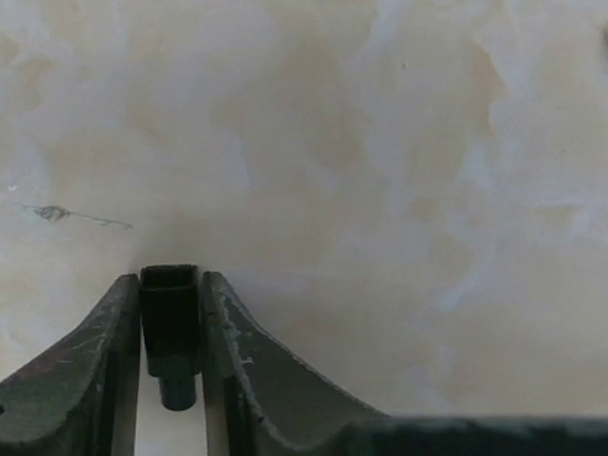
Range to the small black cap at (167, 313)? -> approximately 14.1 cm
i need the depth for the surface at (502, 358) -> approximately 17.0 cm
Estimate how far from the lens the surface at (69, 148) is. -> approximately 13.4 cm
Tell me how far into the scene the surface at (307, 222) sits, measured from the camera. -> approximately 14.9 cm
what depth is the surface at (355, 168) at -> approximately 14.6 cm
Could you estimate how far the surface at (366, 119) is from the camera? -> approximately 14.2 cm
